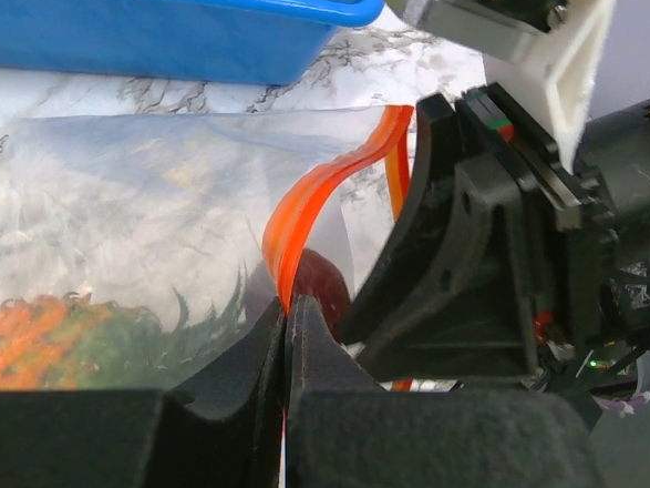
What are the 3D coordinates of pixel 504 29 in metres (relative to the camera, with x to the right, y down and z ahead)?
(0.048, -0.058, 0.131)

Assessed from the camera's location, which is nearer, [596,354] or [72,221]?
[72,221]

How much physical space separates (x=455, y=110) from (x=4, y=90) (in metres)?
0.363

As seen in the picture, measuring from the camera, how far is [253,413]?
0.062m

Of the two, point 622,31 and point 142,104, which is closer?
point 142,104

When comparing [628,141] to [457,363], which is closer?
[628,141]

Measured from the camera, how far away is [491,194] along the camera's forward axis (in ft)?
0.451

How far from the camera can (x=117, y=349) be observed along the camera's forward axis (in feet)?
1.061

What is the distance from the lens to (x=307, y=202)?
0.491 feet

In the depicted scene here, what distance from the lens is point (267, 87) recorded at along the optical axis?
18.32 inches

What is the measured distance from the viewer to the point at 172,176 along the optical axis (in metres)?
0.389

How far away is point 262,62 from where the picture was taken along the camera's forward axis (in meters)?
0.422

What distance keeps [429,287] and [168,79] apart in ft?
1.133

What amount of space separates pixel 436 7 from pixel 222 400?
0.109 m

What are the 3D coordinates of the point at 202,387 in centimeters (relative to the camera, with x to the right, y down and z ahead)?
(-2.0, 2.4, 7.8)

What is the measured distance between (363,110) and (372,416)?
490 millimetres

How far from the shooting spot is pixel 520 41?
0.438 ft
